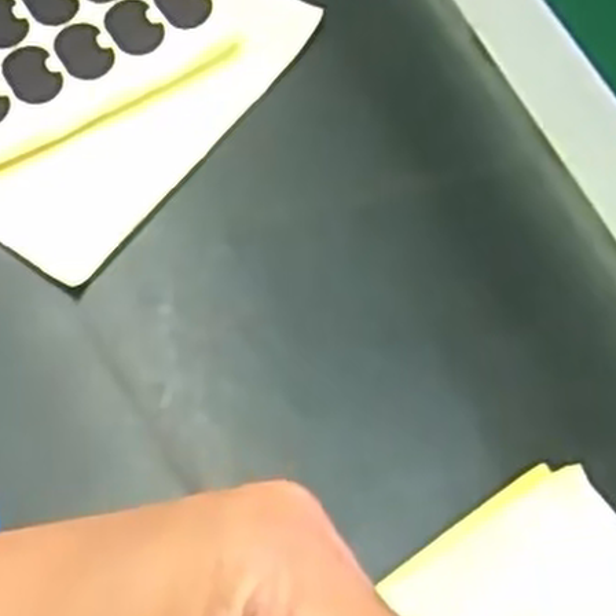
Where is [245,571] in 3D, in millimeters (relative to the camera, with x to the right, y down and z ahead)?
(-10, 40, 175)

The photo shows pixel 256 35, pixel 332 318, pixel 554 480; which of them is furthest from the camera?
pixel 256 35

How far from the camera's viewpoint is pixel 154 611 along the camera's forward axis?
0.573 feet

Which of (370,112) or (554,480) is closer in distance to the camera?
(554,480)

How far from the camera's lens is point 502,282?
1.265 ft

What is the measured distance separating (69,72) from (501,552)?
235 millimetres

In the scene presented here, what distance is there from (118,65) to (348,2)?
97 millimetres

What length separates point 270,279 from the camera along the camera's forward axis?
38.7 centimetres

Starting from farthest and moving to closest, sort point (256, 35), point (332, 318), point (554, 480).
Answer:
point (256, 35)
point (332, 318)
point (554, 480)

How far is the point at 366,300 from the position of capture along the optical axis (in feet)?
1.263

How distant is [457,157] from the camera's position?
1.338 feet

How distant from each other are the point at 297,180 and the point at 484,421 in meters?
0.110

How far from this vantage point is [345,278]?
38.8 centimetres

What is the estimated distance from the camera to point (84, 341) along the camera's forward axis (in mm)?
383

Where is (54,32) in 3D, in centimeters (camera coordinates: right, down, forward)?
(-10.0, -10.9, 42.7)

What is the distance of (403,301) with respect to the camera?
38.6 cm

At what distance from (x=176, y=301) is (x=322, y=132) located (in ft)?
0.287

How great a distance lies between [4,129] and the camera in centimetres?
40.7

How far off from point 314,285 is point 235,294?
1.09 inches

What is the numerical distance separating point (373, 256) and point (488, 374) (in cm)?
5.8

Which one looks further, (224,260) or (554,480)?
(224,260)

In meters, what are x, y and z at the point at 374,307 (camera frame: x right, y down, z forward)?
(0.023, -0.001, 0.384)
